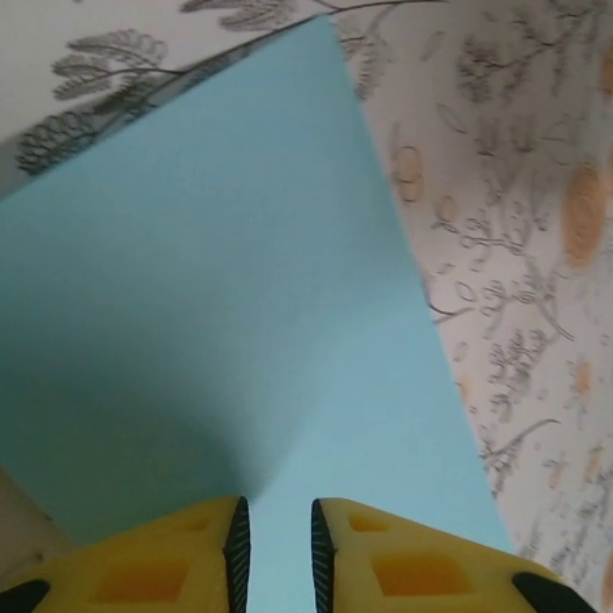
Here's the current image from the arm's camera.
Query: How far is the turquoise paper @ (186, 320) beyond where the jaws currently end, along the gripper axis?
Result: 1.7 centimeters
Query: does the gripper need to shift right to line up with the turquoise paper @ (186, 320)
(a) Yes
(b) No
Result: b
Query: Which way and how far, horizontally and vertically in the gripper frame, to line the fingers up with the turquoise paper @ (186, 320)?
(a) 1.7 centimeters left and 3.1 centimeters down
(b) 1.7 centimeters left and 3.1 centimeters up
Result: b
